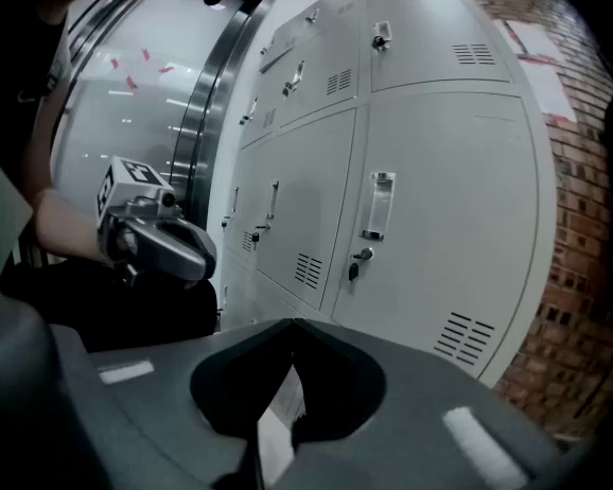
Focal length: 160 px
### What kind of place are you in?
An indoor locker area

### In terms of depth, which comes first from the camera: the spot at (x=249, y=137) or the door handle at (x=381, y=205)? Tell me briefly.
That would be the door handle at (x=381, y=205).

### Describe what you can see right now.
A bank of pale metal lockers with handles and keys stands between a glass panel and a brick wall, while a person on the left has a hand-held device and dark gripper jaws show at the bottom.

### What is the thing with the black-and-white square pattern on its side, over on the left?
It is a hand-held gripper device with a marker on it.

